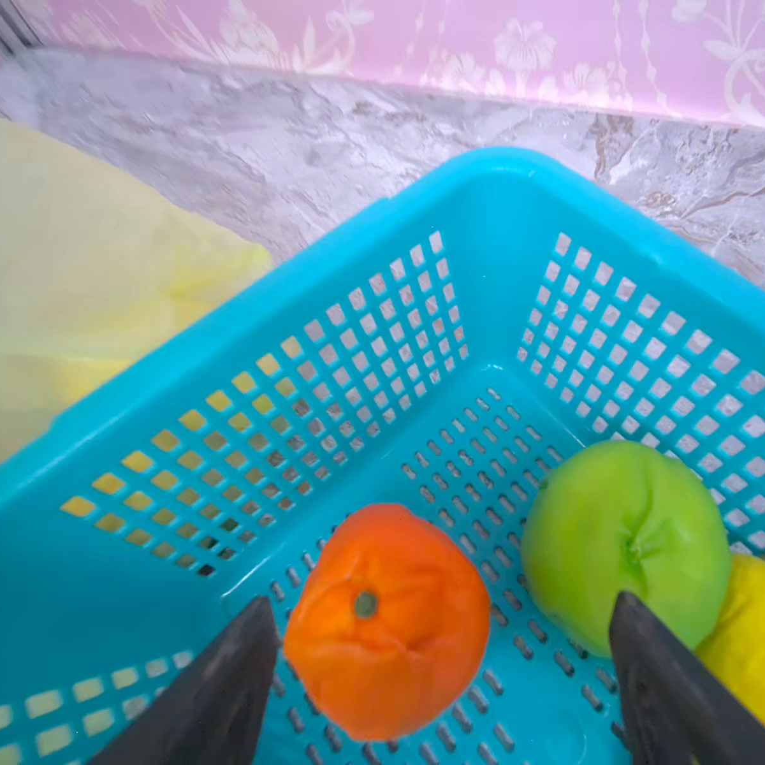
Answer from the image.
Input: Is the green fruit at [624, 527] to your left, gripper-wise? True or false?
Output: False.
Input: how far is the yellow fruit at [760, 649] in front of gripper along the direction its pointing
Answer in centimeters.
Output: Approx. 2.5 centimeters.
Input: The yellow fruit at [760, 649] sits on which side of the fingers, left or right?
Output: Right.
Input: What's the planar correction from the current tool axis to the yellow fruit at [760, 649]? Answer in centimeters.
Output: Right by 10.7 centimeters, then down by 5.2 centimeters.
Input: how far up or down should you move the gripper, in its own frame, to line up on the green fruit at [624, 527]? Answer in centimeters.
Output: Down by 2.1 centimeters.
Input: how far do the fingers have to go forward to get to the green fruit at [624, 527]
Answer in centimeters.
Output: Approx. 4.5 centimeters.
